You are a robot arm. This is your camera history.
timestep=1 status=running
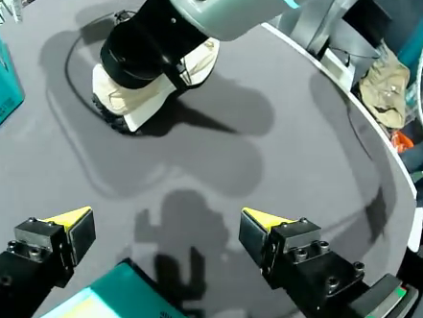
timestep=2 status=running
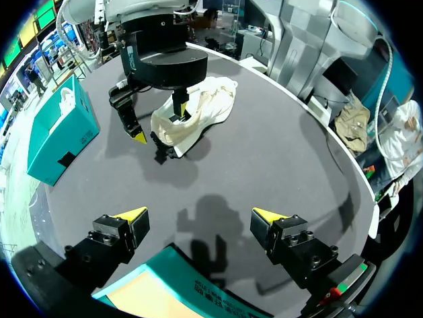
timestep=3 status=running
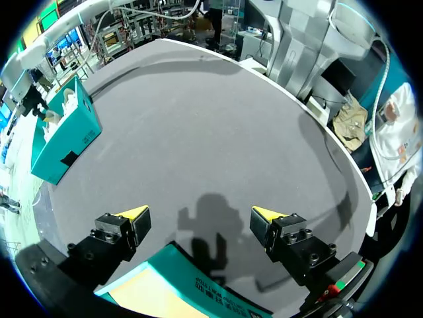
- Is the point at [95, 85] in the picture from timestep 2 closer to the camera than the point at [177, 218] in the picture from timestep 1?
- No.
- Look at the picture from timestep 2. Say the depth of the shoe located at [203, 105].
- About 295 mm.
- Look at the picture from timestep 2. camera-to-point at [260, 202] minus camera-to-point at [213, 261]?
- About 56 mm.
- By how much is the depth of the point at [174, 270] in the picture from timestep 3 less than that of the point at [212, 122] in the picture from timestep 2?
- 205 mm.
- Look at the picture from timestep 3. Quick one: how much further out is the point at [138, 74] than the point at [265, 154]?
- About 149 mm.
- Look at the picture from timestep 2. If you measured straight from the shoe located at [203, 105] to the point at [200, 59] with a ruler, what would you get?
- About 185 mm.
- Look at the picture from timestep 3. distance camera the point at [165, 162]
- About 329 mm.
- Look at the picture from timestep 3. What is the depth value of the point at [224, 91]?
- About 436 mm.
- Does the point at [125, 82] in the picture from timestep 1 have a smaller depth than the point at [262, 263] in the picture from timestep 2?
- Yes.
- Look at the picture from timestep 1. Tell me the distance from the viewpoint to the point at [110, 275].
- About 230 mm.
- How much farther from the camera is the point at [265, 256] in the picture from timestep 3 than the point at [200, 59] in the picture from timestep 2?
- 132 mm.
